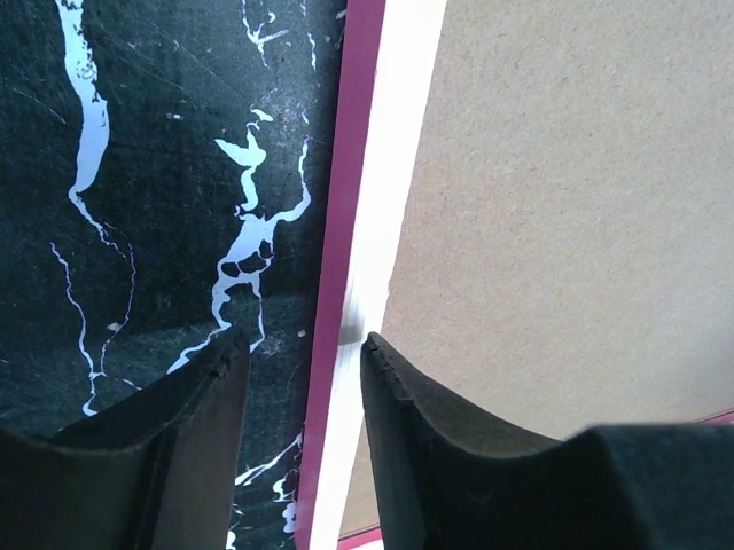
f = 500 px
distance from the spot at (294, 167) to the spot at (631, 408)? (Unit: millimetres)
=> My estimate is 260 mm.
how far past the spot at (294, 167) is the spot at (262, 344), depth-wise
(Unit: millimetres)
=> About 32 mm further away.
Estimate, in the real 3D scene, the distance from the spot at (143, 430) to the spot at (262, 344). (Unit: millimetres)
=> Somewhere around 96 mm.
